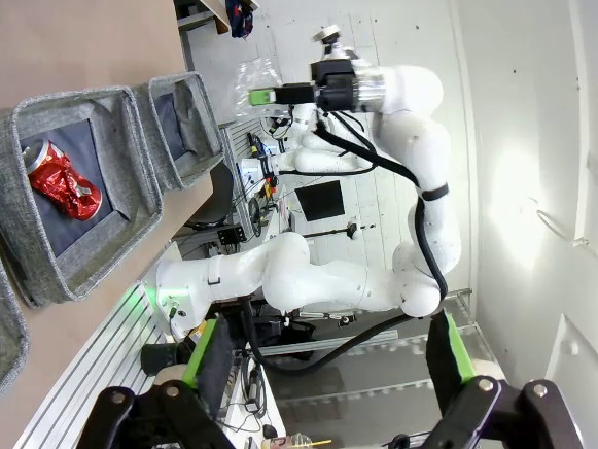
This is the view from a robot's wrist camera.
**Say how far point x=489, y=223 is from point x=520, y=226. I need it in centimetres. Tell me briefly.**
About 69 cm, straight-line.

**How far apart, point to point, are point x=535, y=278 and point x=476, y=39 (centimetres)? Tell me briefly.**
Around 211 cm, point to point.

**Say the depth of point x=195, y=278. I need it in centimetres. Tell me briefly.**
That's 91 cm.

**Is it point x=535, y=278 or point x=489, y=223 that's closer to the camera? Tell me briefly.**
Pretty sure it's point x=535, y=278.

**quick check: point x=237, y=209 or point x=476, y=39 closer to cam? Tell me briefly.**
Point x=237, y=209 sits closer.

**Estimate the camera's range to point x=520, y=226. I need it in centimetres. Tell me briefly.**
Approximately 271 cm.

